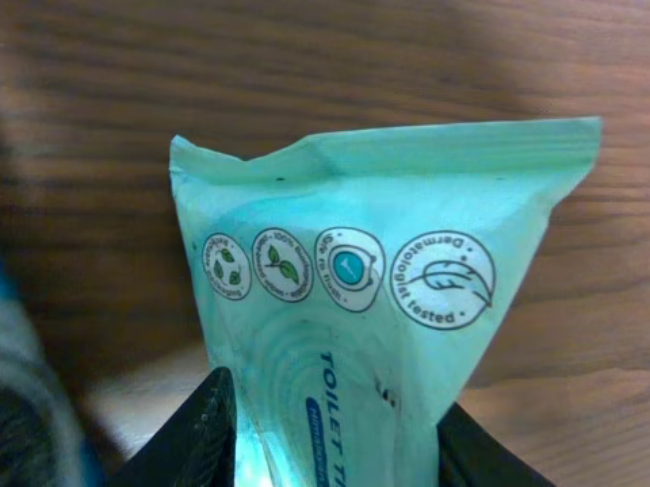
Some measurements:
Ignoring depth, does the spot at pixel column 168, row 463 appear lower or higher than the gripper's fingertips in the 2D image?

lower

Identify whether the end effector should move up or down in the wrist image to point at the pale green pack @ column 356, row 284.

up

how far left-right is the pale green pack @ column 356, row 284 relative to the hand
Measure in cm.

right by 0.9

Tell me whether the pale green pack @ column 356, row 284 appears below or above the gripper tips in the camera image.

above

